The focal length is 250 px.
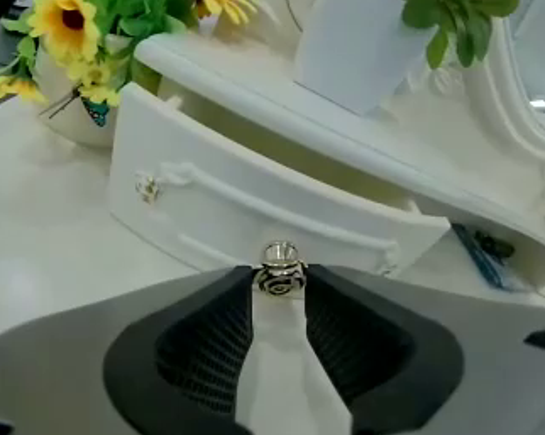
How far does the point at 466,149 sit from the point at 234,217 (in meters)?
0.281

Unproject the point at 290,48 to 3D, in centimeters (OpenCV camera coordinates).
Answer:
(1.5, -14.4, 18.6)

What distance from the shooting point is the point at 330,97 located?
138 millimetres

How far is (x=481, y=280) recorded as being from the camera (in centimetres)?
26.8

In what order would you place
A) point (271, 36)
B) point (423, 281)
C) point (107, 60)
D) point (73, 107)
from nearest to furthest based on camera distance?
point (107, 60) → point (73, 107) → point (271, 36) → point (423, 281)

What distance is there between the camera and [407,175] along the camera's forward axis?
123mm

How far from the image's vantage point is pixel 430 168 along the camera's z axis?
138mm

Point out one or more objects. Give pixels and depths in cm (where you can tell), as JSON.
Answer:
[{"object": "low shelf", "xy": [247, 82], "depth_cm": 10.6}, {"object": "raised moulding", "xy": [280, 217], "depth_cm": 11.5}, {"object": "small metal ring", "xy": [280, 269]}]

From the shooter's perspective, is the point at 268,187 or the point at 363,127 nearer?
the point at 268,187

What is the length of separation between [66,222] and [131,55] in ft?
0.311

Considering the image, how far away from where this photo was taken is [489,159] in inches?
10.05

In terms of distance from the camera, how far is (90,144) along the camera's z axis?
151mm

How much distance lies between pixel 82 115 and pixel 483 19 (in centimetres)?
24.6

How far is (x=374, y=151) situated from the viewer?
116 millimetres

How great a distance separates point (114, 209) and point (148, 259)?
3.4 cm

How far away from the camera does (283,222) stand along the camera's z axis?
0.118 meters

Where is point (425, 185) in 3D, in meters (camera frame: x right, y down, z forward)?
(0.085, -0.014, 0.129)

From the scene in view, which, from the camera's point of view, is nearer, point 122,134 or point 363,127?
point 122,134
